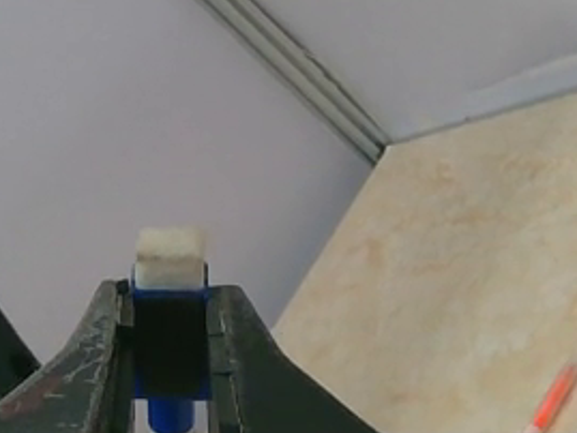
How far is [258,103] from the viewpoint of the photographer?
3.127 feet

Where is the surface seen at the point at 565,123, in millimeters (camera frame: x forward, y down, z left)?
(718, -78, -227)

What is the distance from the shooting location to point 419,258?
74.1cm

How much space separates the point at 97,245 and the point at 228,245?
0.483ft

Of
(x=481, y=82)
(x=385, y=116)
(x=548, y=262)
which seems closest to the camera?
(x=548, y=262)

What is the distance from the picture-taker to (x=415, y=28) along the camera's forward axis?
848mm

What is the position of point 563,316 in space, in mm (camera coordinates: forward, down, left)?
(559, 64, -175)

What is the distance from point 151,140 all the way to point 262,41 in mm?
177

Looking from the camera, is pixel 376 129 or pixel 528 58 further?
pixel 376 129

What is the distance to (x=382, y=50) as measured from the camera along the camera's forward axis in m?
0.898

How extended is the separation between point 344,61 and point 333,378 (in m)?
0.393

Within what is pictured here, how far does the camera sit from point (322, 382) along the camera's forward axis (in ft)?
2.339

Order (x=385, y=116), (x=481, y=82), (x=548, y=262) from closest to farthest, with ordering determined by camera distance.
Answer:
(x=548, y=262) → (x=481, y=82) → (x=385, y=116)

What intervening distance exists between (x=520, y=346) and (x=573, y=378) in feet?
0.189

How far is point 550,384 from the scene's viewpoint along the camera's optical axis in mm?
524

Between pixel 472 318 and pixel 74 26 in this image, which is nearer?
pixel 472 318

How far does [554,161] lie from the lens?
0.690 meters

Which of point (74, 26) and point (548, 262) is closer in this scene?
point (548, 262)

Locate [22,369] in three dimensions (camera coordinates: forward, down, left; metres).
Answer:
(0.208, 0.039, 0.067)

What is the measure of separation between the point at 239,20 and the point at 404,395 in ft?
1.607

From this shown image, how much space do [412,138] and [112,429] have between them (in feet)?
2.855

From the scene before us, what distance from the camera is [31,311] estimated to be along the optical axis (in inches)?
31.53

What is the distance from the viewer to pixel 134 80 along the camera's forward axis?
881 mm
